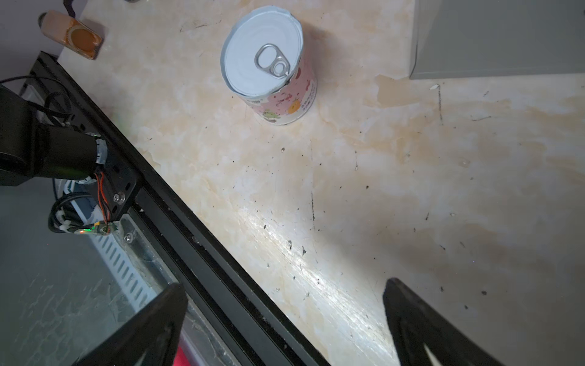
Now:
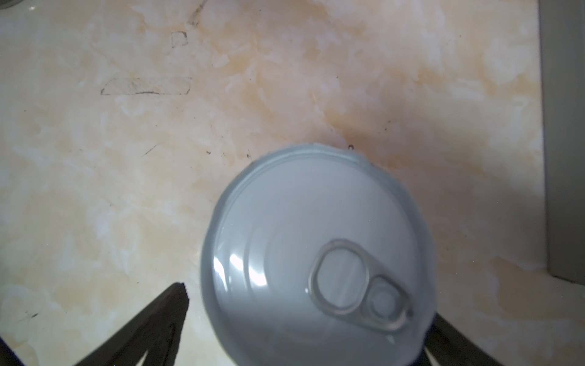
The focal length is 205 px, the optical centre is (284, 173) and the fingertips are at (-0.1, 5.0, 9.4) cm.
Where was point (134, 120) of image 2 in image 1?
[195, 41]
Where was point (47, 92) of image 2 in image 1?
[156, 36]
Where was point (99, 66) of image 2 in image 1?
[179, 18]
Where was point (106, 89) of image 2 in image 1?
[182, 28]
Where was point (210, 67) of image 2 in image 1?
[232, 5]
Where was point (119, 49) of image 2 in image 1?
[188, 7]
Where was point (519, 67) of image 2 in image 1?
out of view
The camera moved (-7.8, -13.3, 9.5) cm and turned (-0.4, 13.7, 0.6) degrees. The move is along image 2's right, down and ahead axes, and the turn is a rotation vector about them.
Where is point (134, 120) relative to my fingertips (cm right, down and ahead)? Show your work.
In image 1: (195, 41)
Lens distortion: small, but non-square pixels can throw off triangulation
Estimated depth ≈ 14.6 cm
Right of the camera ≈ -10.6 cm
Down from the camera ≈ -3.5 cm
Offset = (right, down, depth) - fingertips = (-10.6, -3.5, 14.6) - (-0.1, 5.0, 9.4) = (-10.5, -8.5, 5.2) cm
Would the fingertips close on that exact spot? no
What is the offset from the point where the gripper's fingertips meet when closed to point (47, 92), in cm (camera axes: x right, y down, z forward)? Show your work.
In image 1: (156, 36)
Lens distortion: small, but non-square pixels can throw off triangulation
Estimated depth ≈ 15.6 cm
Right of the camera ≈ -18.1 cm
Down from the camera ≈ -5.8 cm
Offset = (right, down, depth) - fingertips = (-18.1, -5.8, 15.6) - (-0.1, 5.0, 9.4) = (-18.0, -10.8, 6.2) cm
Would the fingertips close on that exact spot? no
